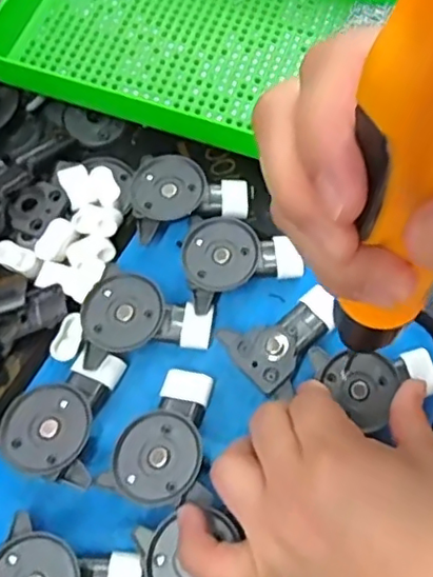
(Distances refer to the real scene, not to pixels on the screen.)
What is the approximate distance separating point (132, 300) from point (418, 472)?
176 mm

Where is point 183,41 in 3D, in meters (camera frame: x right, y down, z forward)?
(-0.021, -0.166, 0.413)

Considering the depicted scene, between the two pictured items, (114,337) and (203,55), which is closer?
(114,337)

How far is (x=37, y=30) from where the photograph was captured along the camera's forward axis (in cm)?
42.3

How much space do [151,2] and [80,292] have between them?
20.5 cm

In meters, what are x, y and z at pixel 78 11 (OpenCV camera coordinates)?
(-0.091, -0.188, 0.426)

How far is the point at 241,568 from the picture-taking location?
0.886ft

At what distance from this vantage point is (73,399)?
0.34 m

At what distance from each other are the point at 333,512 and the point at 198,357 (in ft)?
0.44

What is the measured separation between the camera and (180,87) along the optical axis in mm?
403

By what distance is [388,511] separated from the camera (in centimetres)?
23.8

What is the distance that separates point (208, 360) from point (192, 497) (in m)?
0.07

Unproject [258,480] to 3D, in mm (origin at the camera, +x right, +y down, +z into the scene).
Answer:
(20, 80, 276)

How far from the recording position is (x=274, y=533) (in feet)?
0.86

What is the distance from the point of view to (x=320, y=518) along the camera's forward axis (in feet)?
0.81

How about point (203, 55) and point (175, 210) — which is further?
point (203, 55)

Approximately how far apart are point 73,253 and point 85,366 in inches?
2.76

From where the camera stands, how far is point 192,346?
0.36 metres

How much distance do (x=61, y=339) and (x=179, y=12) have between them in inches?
9.02

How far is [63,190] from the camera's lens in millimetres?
392
